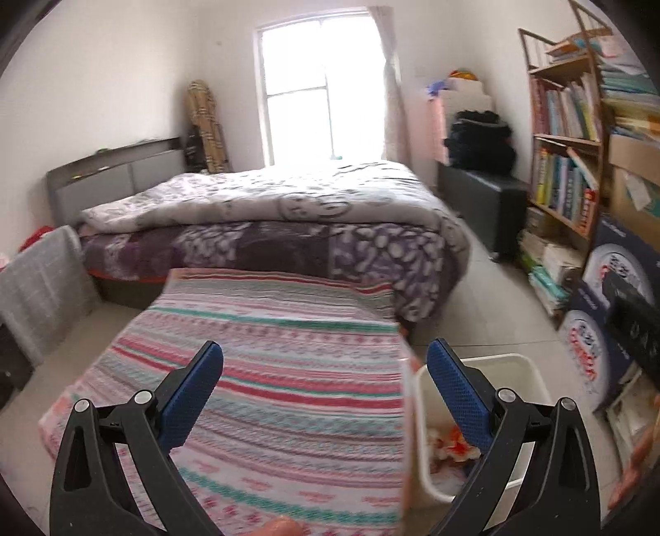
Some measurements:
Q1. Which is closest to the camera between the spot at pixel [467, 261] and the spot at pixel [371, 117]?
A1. The spot at pixel [467, 261]

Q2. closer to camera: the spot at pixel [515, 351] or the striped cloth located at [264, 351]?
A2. The striped cloth located at [264, 351]

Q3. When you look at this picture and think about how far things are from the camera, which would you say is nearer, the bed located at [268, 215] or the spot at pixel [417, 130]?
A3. The bed located at [268, 215]

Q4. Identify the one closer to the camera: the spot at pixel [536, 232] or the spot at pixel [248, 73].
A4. The spot at pixel [536, 232]

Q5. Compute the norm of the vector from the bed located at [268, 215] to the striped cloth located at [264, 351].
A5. 43.0 cm

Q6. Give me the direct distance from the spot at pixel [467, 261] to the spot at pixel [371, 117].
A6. 217.7 cm

